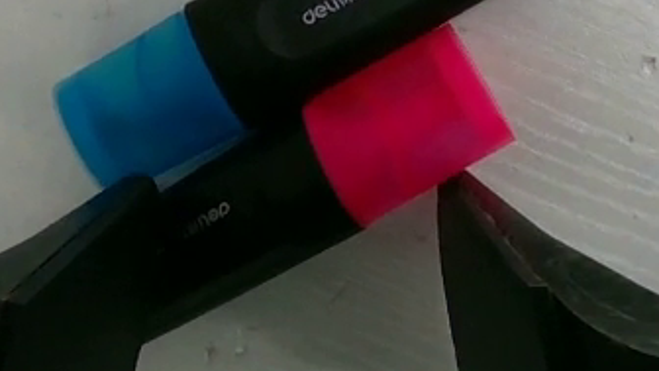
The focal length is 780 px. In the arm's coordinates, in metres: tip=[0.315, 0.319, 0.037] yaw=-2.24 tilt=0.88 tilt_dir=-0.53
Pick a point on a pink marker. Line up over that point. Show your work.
Pink marker: at (406, 122)
Going straight down, the gripper lands at: (298, 188)
Gap right in the picture ≈ 0.021 m
Gap up in the picture ≈ 0.013 m
Picture right, in the arm's axes = (cos(yaw), sin(yaw)) = (cos(-2.24), sin(-2.24)) = (-0.620, -0.784)
Picture up, in the arm's axes = (-sin(yaw), cos(yaw)) = (0.784, -0.620)
Move = gap right × picture right + gap up × picture up = 0.021 × (-0.620, -0.784) + 0.013 × (0.784, -0.620) = (-0.003, -0.025) m
Goal = tip + move = (0.315, 0.319) + (-0.003, -0.025) = (0.312, 0.294) m
Length of the move = √((-0.003)² + (-0.025)²) = 0.025 m
Lined up before moving (within 0.02 m)? 0.025 ≥ 0.02, so no
